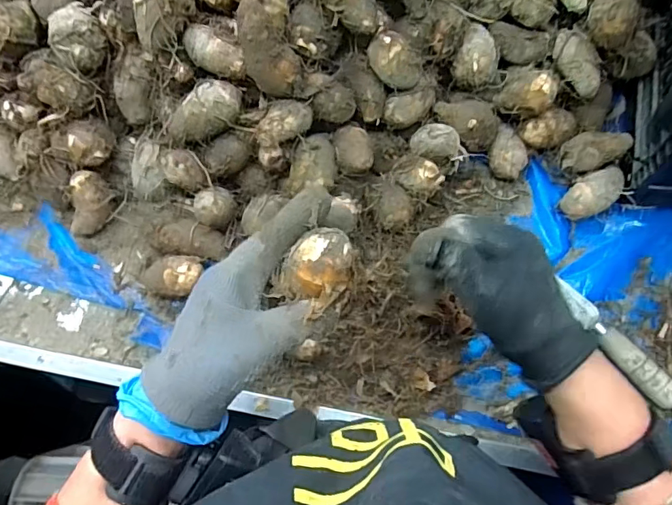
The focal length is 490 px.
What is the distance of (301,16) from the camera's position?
434 mm

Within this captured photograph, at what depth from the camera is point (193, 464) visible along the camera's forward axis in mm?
308

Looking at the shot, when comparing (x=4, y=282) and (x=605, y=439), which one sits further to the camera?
(x=4, y=282)

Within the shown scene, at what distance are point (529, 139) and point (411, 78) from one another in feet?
0.495

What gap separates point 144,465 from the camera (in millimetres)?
281

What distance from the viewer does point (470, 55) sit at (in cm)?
48.5

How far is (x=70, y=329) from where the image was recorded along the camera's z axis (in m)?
0.510

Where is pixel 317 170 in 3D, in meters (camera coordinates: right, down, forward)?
(-0.017, -0.076, 0.451)

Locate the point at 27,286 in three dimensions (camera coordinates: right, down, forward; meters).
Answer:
(-0.334, 0.037, 0.527)

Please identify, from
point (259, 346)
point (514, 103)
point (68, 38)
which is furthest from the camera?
point (514, 103)

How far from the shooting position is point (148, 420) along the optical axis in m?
0.278

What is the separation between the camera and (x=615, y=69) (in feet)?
1.596

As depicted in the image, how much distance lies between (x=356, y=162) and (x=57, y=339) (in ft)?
1.170

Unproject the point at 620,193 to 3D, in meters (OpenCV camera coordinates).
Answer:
(0.287, -0.059, 0.492)

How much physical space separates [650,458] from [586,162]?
0.314 metres

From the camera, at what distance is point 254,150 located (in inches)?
18.56

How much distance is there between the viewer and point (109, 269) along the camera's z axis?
52.5 centimetres

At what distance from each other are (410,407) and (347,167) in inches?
9.33

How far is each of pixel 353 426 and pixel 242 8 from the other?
32.9 centimetres

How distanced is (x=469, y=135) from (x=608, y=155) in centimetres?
14.9

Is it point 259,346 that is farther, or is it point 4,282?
point 4,282

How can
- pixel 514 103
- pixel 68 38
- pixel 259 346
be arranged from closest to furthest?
pixel 259 346 < pixel 68 38 < pixel 514 103

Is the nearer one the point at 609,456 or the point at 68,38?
the point at 609,456
